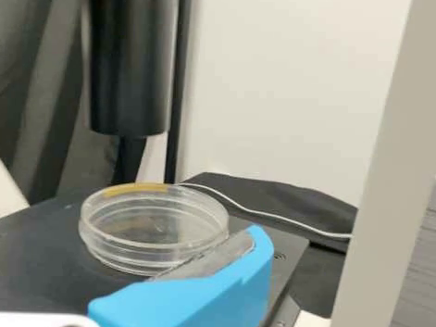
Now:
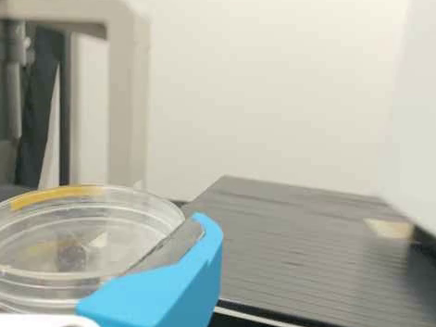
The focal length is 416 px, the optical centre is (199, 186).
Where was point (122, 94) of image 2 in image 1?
out of view
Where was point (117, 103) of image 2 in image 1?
[424, 87]
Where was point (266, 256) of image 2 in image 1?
out of view
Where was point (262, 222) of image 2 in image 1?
out of view
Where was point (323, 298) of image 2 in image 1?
out of view
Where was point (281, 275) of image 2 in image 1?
out of view
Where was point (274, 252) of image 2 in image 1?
out of view
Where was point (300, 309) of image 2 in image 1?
out of view
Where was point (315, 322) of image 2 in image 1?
out of view
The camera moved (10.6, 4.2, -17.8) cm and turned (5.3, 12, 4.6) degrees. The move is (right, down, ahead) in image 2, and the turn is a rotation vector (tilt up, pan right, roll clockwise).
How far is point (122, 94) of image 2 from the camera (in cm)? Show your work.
In image 1: out of view, so can't triangulate
Depth ≈ 32.6 cm
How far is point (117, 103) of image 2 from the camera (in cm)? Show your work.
In image 1: (424, 87)
Lens distortion: small
Corrected for the turn = (424, 87) rotated by (-5.3, -12, -4.6) degrees = (313, 121)
Parallax in x = 313 - 117 = 196 px
Pixels from centre = 313 - 199 = 114 px
Depth = (focal length * move right - pixels from centre * move ahead) / parallax = (416 * 10.6 - 114 * (-17.8)) / 196 = (4409.6 - (-2029.2)) / 196 = 6438.8 / 196 = 32.9 cm
